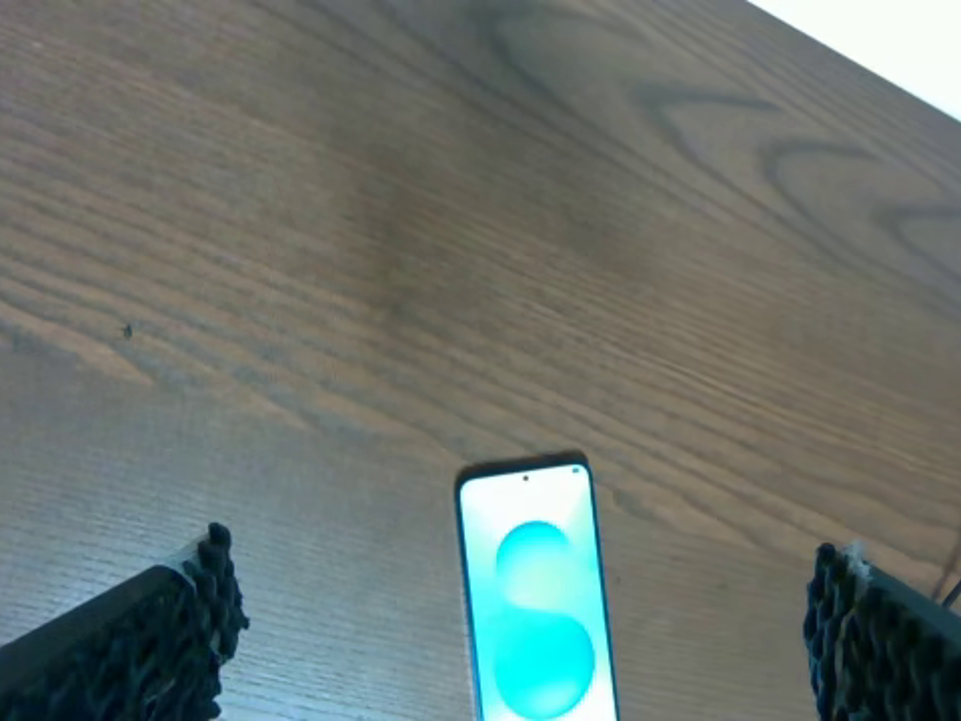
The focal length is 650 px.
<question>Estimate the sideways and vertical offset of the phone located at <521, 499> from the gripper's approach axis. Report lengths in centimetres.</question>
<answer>left by 0.4 centimetres; down by 14.3 centimetres</answer>
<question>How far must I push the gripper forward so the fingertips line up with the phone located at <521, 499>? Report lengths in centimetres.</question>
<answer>roughly 20.4 centimetres</answer>
